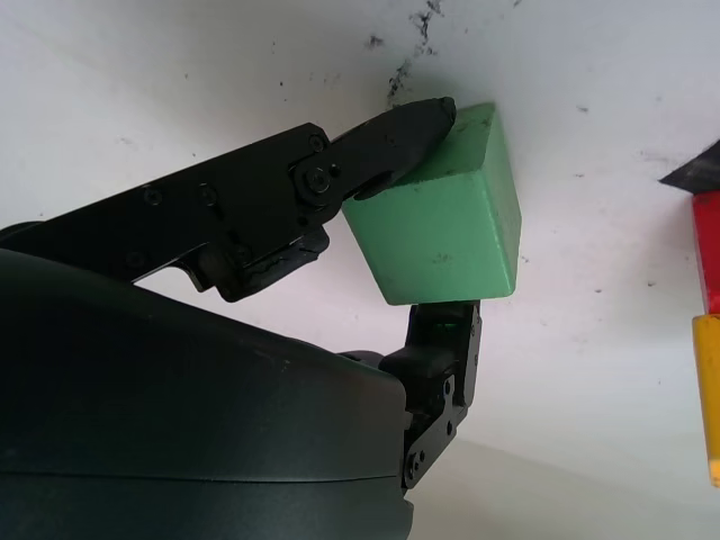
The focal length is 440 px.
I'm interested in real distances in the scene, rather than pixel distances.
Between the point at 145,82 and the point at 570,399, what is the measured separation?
1.368 ft

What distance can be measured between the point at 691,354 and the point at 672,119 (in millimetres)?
205

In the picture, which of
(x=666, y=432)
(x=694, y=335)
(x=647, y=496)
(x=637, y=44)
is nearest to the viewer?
(x=637, y=44)

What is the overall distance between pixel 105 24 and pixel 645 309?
0.949 ft

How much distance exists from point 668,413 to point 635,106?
1.171ft

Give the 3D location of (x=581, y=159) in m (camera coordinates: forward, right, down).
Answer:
(0.165, 0.079, -0.042)

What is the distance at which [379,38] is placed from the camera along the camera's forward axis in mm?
142

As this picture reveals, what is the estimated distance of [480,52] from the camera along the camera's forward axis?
0.138 metres

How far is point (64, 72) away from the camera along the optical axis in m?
0.187

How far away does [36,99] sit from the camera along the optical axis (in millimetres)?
206

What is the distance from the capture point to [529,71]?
0.458 feet

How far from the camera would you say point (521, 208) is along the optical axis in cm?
19.5

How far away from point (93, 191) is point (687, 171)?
30.2cm

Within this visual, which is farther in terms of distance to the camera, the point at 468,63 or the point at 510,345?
the point at 510,345

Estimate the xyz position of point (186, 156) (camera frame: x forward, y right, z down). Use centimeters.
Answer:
(21.6, -9.0, -5.6)

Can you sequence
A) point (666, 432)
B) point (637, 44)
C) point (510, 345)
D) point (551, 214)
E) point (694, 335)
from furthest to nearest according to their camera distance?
point (666, 432) → point (510, 345) → point (551, 214) → point (694, 335) → point (637, 44)

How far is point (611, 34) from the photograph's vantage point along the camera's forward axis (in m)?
0.125

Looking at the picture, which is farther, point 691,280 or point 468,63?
point 691,280

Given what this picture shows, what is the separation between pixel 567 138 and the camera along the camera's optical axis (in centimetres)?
15.9

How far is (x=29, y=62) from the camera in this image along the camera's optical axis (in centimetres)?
18.7

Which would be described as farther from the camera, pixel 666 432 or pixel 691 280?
pixel 666 432

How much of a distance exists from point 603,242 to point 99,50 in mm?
229

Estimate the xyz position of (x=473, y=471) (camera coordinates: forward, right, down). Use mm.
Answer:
(779, 184, 355)
